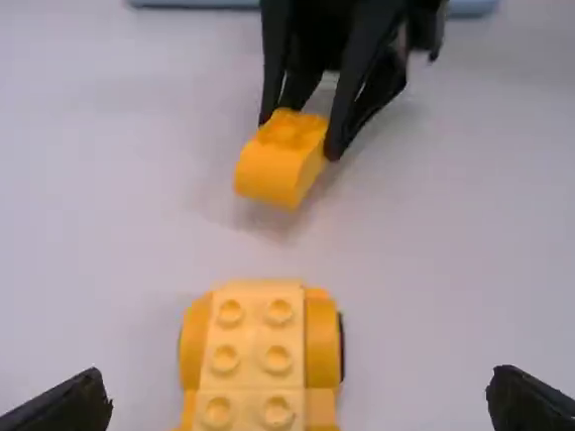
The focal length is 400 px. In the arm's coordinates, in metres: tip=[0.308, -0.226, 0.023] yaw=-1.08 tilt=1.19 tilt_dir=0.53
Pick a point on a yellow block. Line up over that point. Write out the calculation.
Yellow block: pixel (282, 160)
Spot straight below the gripper: (305, 421)
Offset right in the image ≈ -0.007 m
Offset up in the image ≈ 0.109 m
Image right, in the arm's axes = (cos(yaw), sin(yaw)) = (cos(-1.08), sin(-1.08)) = (0.471, -0.882)
Image up, in the arm's axes = (-sin(yaw), cos(yaw)) = (0.882, 0.471)
Move = offset right * image right + offset up * image up = -0.007 * (0.471, -0.882) + 0.109 * (0.882, 0.471) = (0.093, 0.058) m
Goal = tip + move = (0.308, -0.226) + (0.093, 0.058) = (0.401, -0.168) m
Distance to move = sqrt(0.093^2 + 0.058^2) = 0.110 m
Lined up already (within 0.02 m)? 0.110 >= 0.02, so no
